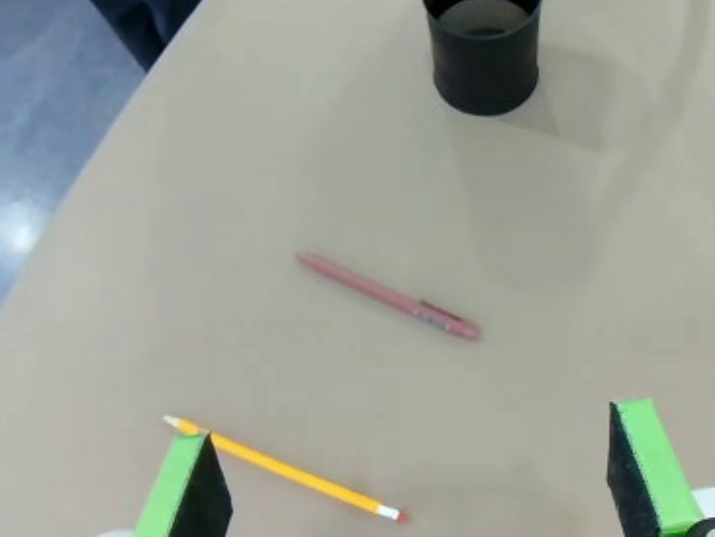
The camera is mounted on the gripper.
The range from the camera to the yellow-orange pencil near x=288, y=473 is 0.463 m.
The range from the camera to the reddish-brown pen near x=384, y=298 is 0.493 m.
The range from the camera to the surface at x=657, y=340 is 0.450 m.
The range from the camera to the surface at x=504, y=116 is 0.525 m.
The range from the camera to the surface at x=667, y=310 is 0.455 m.
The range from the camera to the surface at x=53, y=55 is 1.916 m.
